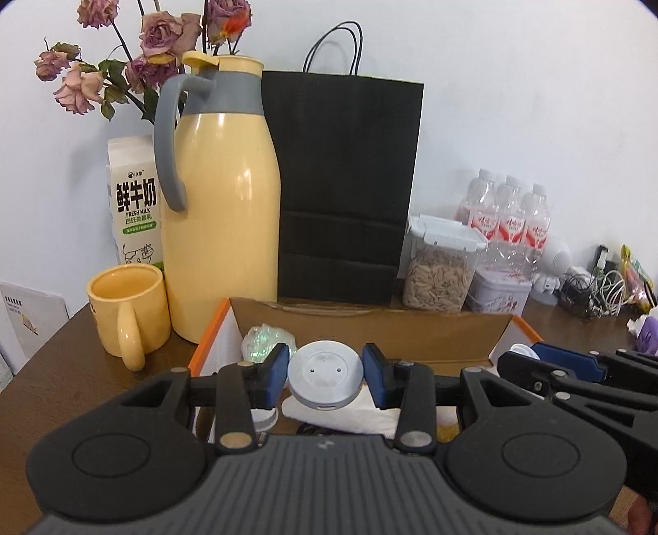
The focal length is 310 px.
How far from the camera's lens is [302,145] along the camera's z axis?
1.277ft

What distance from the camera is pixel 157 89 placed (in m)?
0.333

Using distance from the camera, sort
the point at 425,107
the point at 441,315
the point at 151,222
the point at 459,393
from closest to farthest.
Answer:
the point at 459,393, the point at 441,315, the point at 151,222, the point at 425,107

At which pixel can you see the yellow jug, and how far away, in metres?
(243, 185), 0.277 metres

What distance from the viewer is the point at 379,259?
1.435ft

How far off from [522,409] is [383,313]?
23.9cm

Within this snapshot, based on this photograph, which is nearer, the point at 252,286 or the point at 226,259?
the point at 226,259

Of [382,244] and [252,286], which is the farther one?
[382,244]

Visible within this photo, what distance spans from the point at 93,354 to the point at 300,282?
0.308 m

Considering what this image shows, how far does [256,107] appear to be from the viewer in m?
0.277

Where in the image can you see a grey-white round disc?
[325,377]

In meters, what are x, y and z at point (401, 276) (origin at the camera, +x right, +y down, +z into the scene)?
(0.119, 0.001, 0.486)

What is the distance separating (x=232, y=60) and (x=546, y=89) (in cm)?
57.8

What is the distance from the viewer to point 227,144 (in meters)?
0.259

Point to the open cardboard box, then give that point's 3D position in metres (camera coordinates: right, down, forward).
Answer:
(370, 329), at (0.045, 0.055, 0.309)

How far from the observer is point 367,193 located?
15.88 inches

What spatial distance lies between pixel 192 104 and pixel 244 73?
0.060 metres

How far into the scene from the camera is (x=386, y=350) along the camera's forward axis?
0.323 m

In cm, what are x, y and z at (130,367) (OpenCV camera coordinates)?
(-19.1, 9.0, 24.6)

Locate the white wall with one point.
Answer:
(514, 103)

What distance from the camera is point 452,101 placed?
442 mm
